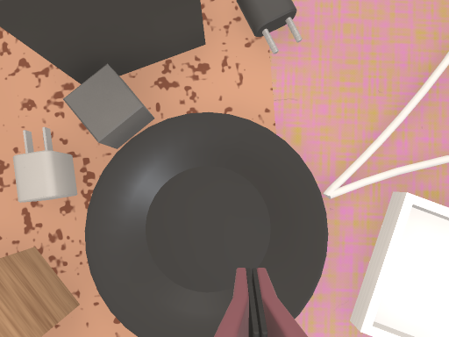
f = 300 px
Operator: What planar nudge makes the fingers point straight at the charger at <269, 17>? In cm, please.
Robot: 1.8 centimeters right and 13.7 centimeters up.
Operator: In 3D, how far are the fingertips from the cube at <31, 296>? In cm, please.
Robot: 14.0 centimeters.
Operator: Report fingertip-to-plate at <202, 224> range. In cm, please.
Robot: 8.5 centimeters.
Operator: How far is the block at <109, 108> from the end effector fingertips? In cm, please.
Robot: 13.3 centimeters.
